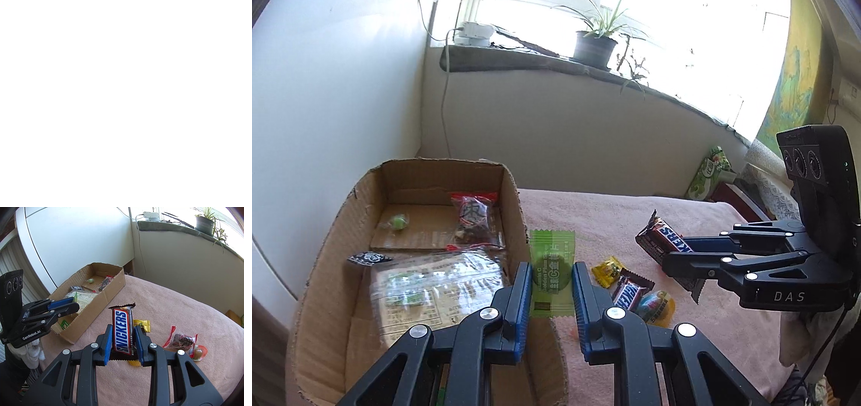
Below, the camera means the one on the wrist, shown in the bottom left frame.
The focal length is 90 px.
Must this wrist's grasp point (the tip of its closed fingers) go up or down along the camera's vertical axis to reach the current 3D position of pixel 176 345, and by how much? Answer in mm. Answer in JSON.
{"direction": "down", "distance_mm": 45}

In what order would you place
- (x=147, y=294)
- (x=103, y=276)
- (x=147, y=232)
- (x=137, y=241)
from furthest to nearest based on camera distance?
1. (x=137, y=241)
2. (x=147, y=232)
3. (x=103, y=276)
4. (x=147, y=294)

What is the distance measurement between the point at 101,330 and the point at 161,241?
62.2 centimetres

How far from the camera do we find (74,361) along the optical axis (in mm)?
62

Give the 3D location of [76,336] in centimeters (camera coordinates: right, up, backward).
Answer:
(-11.0, -8.1, -19.9)

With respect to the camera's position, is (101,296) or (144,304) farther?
(144,304)

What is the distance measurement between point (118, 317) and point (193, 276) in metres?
0.66

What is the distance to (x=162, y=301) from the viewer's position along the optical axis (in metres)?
0.25

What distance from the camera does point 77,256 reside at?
348 mm

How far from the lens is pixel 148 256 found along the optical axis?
615 mm

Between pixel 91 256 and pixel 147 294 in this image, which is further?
pixel 91 256

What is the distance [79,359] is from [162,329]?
0.618ft

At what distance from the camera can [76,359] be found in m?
0.06

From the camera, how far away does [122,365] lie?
0.525 ft

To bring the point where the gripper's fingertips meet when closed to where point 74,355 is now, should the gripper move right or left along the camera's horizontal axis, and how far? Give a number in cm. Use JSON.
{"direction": "left", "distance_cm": 4.4}

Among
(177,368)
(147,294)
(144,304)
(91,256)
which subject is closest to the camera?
(177,368)

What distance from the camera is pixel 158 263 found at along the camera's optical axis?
0.61m

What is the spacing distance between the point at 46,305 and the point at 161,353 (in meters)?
0.20

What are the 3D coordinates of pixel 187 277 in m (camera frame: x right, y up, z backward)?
(0.461, 0.183, -0.530)

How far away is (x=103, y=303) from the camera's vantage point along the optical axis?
0.806 ft

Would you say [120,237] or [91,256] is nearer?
[91,256]

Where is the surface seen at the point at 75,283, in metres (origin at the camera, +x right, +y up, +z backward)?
(-0.175, 0.077, -0.319)

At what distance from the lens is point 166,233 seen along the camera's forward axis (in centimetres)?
41.6

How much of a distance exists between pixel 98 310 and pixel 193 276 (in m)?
0.64

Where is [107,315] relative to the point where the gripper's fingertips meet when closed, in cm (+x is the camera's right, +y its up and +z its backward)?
(-3.9, 0.6, -11.7)

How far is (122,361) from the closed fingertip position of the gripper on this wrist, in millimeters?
90

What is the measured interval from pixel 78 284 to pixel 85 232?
0.824 ft
